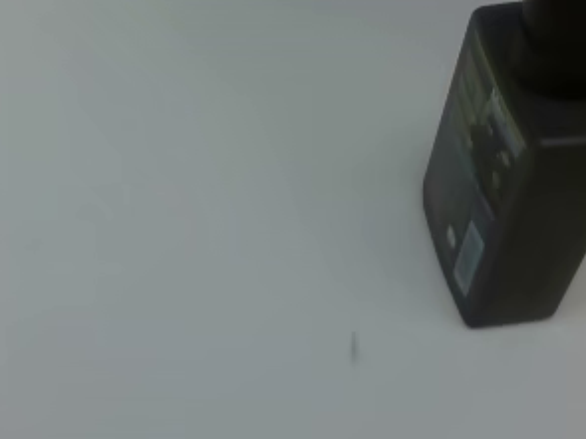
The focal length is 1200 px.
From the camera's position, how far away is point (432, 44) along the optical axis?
1.752ft

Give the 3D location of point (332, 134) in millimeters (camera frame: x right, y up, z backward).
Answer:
(16, 35, -497)

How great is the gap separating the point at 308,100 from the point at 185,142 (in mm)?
57

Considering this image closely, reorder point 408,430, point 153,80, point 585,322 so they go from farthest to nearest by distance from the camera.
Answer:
point 153,80 > point 585,322 > point 408,430

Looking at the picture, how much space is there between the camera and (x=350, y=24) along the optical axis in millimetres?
538

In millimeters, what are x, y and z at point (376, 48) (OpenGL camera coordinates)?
(36, 75, -530)

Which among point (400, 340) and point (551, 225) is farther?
point (400, 340)

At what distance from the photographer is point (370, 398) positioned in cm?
42.2

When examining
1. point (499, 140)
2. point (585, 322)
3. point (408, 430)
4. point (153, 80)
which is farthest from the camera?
point (153, 80)

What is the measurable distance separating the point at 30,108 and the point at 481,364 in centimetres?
20.7

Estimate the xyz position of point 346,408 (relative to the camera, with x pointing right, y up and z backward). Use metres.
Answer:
(0.018, -0.064, -0.419)

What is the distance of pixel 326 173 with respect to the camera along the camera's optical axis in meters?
0.483

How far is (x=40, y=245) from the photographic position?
448 mm

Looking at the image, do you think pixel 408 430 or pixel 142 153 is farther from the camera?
pixel 142 153

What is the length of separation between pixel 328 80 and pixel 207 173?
0.075 meters

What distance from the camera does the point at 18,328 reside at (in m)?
0.425

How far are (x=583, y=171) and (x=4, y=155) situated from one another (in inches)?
8.87

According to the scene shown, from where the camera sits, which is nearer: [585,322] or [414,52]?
[585,322]

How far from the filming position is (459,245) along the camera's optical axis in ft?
1.423

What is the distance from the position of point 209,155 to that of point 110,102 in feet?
0.165

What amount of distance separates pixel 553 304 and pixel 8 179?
209 mm

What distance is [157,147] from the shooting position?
484mm

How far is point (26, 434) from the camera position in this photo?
0.401 meters
